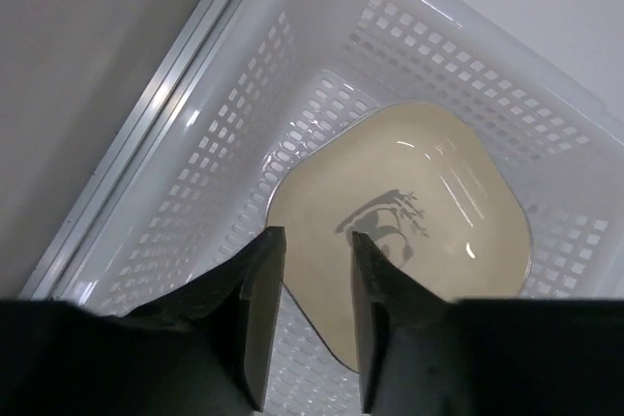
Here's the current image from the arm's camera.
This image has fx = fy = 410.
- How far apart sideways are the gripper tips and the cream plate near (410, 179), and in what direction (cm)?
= right 5.3
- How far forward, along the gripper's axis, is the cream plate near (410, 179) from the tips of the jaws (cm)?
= 8.0
